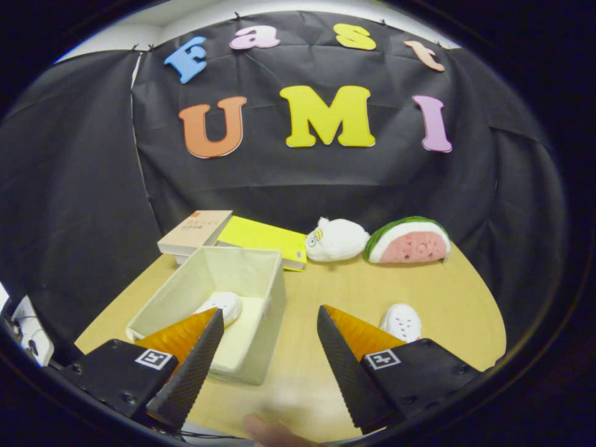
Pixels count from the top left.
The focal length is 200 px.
At which pixel can you see the white plush toy, and how far away, in m? [336, 239], 0.579 m
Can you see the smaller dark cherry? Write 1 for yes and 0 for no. 0
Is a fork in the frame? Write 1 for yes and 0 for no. 0
Give a pixel on a watermelon plush, and its distance along the optical axis in m. [408, 241], 0.533 m
How far off is the tan book from whoever took this picture? Tell me briefly. Maybe 0.564 m.
depth from camera for the pale fabric storage box
Tell me briefly. Close to 0.428 m.
How far away does the surface at [191, 286] sit from the point where this was shot? Tell me briefly. It's about 0.367 m away.
